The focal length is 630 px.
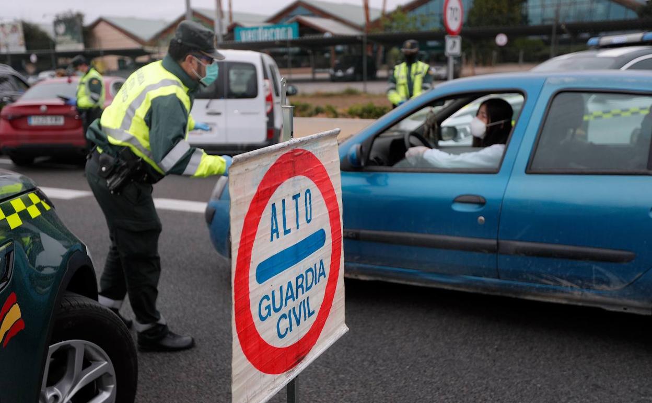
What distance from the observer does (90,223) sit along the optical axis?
20.5 feet

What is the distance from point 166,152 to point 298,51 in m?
36.1

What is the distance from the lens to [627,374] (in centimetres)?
305

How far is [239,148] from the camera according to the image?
923cm

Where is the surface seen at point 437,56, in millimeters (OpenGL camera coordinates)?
(6108, 7947, -34562)

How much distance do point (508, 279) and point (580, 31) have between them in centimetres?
2766

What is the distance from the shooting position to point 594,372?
10.1ft

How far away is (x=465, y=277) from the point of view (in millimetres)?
3553

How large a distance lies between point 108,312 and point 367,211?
5.77ft

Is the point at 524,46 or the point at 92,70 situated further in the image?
the point at 524,46

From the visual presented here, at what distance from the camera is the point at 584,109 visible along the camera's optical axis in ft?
11.2

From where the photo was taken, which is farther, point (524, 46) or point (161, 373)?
point (524, 46)

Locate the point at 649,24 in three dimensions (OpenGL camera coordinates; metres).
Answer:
(11.37, 6.21, -22.06)

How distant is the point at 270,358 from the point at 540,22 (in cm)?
3340

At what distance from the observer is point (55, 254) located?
2.18 meters

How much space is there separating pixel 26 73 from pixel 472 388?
49.9m

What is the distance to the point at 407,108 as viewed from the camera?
377 cm

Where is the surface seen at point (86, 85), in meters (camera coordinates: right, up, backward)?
(-3.38, 1.64, -8.86)

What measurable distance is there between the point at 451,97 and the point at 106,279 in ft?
7.46

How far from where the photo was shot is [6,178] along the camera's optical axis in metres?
2.23

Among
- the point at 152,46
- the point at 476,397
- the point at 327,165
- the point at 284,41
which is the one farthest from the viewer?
the point at 152,46

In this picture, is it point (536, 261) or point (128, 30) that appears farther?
point (128, 30)

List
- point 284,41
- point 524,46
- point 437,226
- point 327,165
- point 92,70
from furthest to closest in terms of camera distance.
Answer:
point 284,41
point 524,46
point 92,70
point 437,226
point 327,165
